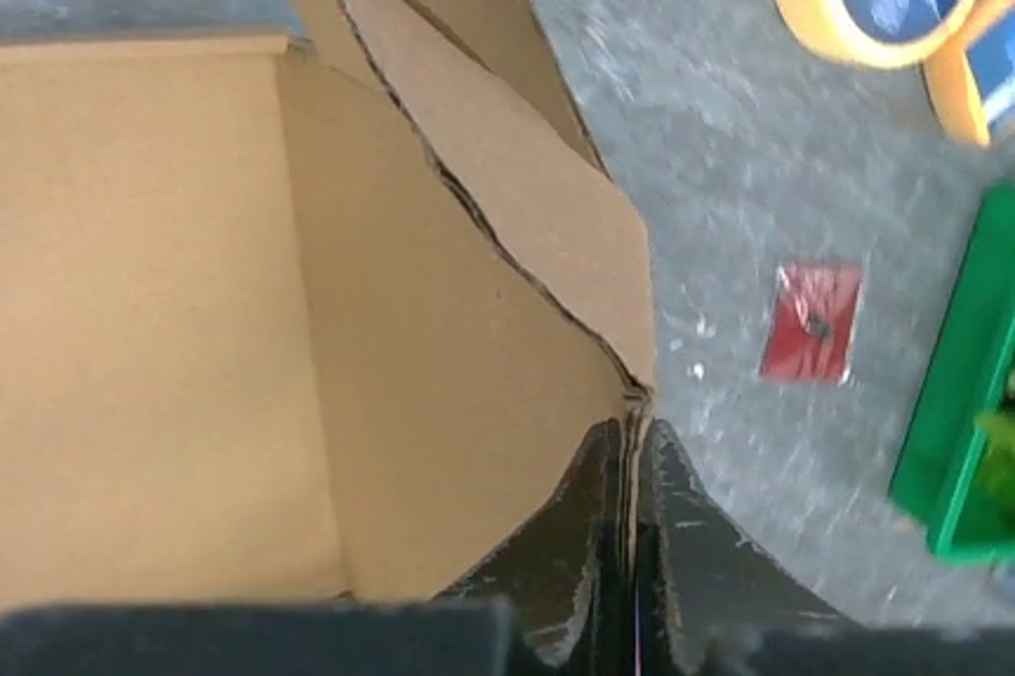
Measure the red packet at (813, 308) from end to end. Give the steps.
Actual size ~ 6.9 cm
Edge pixels: (803, 380), (820, 266)
Size in the image = sqrt((820 - 803)**2 + (380 - 266)**2) = 115 px
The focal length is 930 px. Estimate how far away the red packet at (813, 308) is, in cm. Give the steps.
Distance = focal length * actual size / size in the image = 930 * 6.9 / 115 = 55.8 cm
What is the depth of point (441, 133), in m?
0.178
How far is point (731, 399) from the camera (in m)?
0.527
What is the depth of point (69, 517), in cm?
35.8
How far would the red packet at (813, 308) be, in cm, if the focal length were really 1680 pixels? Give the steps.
Distance = focal length * actual size / size in the image = 1680 * 6.9 / 115 = 100.8 cm
